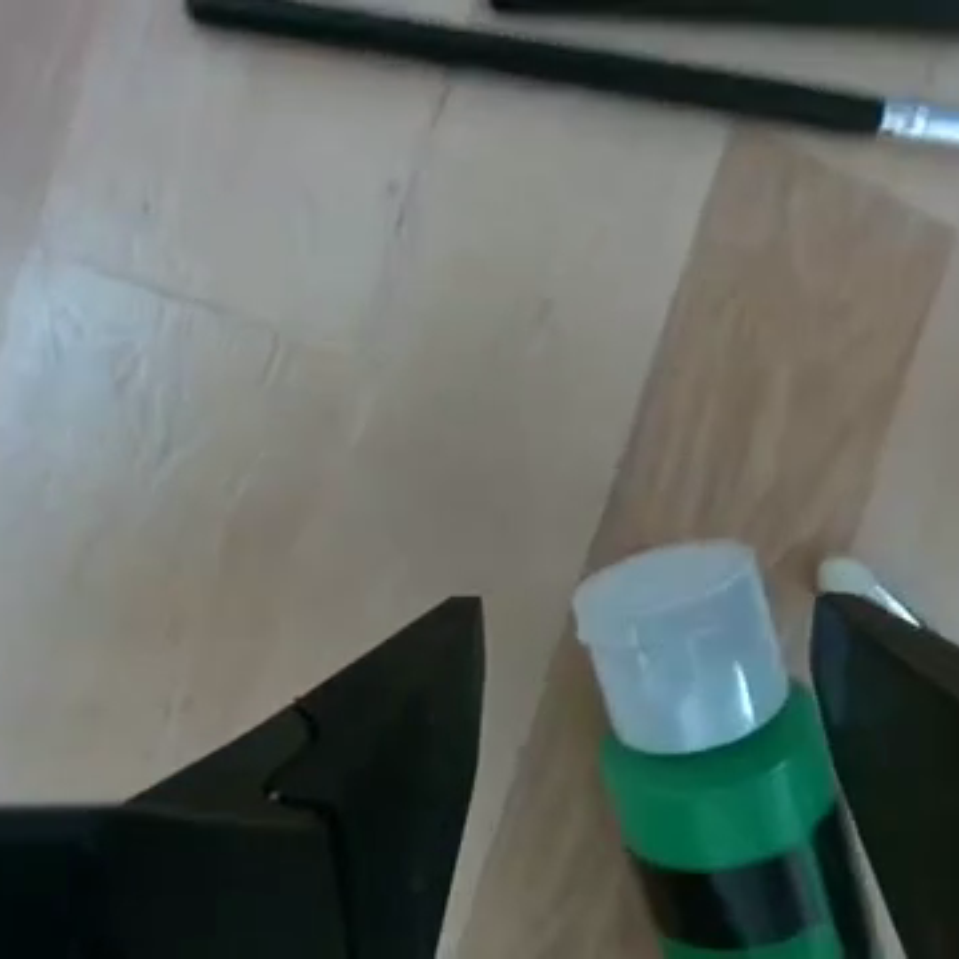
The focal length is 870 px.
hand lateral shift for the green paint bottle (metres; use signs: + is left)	-0.007
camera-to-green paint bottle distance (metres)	0.112
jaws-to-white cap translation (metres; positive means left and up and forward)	(-0.002, 0.001, 0.002)
